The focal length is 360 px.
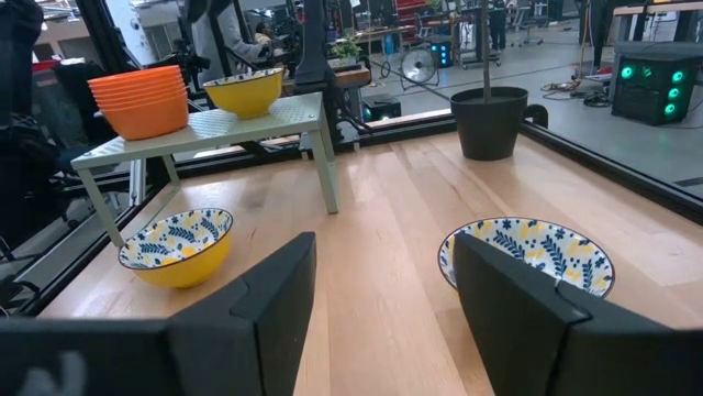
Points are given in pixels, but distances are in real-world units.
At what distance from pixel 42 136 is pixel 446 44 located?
13.136ft

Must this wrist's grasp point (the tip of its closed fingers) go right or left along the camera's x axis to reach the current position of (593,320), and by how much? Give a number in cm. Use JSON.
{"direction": "right", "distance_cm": 3.0}

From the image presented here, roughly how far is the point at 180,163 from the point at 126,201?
14.8cm

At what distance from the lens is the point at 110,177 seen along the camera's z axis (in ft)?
2.83

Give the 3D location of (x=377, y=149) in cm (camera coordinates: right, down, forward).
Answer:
(5.8, -11.1, 80.7)

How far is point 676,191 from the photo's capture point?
17.14 inches

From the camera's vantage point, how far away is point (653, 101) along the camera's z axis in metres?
2.63

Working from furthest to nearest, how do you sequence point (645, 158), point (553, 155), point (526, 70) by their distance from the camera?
point (526, 70)
point (645, 158)
point (553, 155)

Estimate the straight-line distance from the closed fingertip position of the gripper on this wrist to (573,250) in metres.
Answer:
0.27

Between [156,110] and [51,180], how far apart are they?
62.3 cm

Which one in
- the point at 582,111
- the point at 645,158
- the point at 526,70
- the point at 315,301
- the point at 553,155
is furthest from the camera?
the point at 526,70

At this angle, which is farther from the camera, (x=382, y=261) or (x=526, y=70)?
(x=526, y=70)

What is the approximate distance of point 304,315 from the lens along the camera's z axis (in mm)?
90

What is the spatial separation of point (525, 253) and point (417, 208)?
209mm

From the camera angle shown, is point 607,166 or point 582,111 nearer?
point 607,166

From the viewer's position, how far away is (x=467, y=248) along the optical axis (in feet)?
0.32

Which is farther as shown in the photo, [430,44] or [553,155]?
[430,44]

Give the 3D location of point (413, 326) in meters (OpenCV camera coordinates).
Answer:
(0.057, 0.120, 0.330)

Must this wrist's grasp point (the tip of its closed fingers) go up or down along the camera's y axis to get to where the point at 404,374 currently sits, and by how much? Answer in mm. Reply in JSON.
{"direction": "down", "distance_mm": 125}

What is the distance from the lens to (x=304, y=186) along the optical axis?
0.68 metres

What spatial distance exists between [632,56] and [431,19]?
2026 millimetres

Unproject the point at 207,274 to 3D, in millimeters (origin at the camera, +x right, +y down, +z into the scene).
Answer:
(-172, 91, 419)

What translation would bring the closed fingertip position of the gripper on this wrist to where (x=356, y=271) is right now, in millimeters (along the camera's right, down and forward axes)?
(-5, 68, 308)

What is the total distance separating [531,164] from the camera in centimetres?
60.9

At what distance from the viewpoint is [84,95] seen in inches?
89.61

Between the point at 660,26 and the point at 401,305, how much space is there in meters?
3.95

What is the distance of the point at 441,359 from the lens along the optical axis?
11.59 inches
